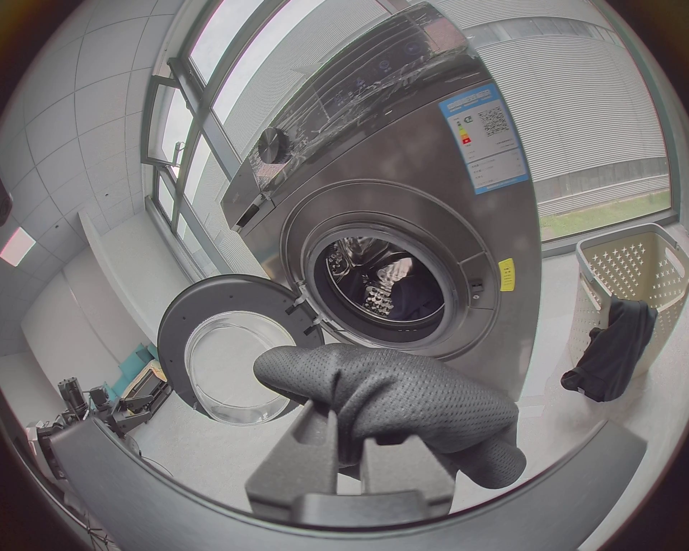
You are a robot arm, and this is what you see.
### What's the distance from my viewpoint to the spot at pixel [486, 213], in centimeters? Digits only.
18.2

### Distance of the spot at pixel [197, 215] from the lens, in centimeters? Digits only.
211.5

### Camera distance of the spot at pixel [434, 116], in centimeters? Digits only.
14.4

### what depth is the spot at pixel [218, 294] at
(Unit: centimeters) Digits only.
37.0

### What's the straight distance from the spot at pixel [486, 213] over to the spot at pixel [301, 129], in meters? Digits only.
0.262

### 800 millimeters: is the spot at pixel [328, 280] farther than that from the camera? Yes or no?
No.

